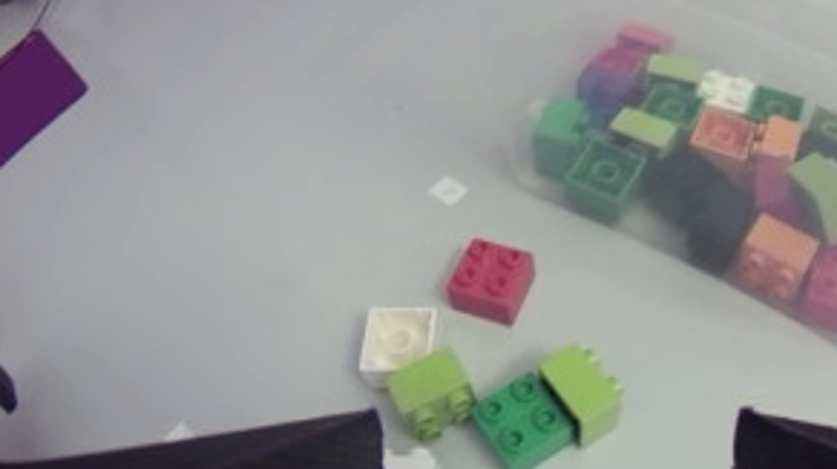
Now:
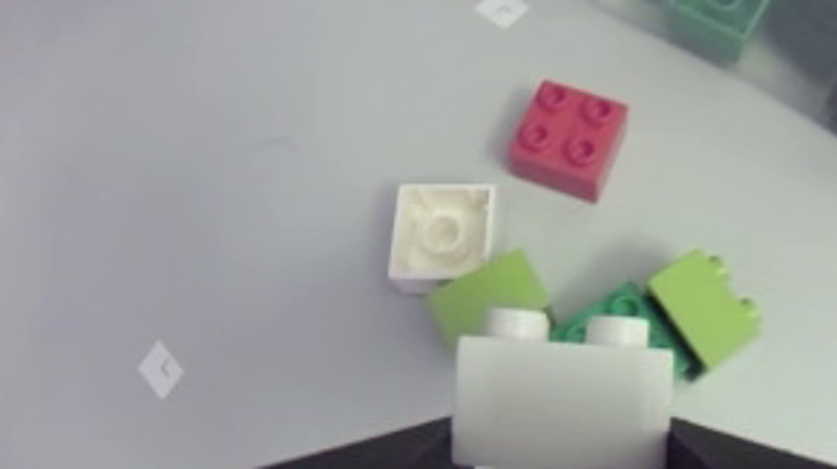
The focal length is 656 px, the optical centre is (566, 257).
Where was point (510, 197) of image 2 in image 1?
[450, 321]
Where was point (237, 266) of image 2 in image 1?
[243, 369]
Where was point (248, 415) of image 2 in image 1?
out of view
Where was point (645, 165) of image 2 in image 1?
[549, 298]
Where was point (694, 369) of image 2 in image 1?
[576, 431]
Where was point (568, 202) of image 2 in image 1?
[493, 326]
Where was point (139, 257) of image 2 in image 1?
[163, 360]
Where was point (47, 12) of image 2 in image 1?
[84, 166]
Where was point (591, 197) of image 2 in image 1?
[508, 321]
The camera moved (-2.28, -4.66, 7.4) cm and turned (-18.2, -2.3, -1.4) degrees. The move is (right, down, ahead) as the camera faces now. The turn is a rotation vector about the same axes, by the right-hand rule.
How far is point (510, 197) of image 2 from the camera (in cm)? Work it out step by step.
Match in image 1: (450, 321)
Lens distortion: small
Without the rotation = (450, 321) rotated by (18.2, 2.3, 1.4) degrees = (476, 108)
Parallax in y = 108 - 197 = -89 px
Pixels from centre = 108 - 257 = -149 px
Depth = (focal length * move down - pixels from centre * move ahead) / parallax = (656 * (-4.66) - (-149) * 7.4) / (-89) = (-3056.96 - (-1102.6)) / (-89) = -1954.36 / (-89) = 22.0 cm
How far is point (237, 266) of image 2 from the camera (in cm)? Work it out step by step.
Match in image 1: (243, 369)
Lens distortion: too large to triangulate
Estimated depth ≈ 22.4 cm
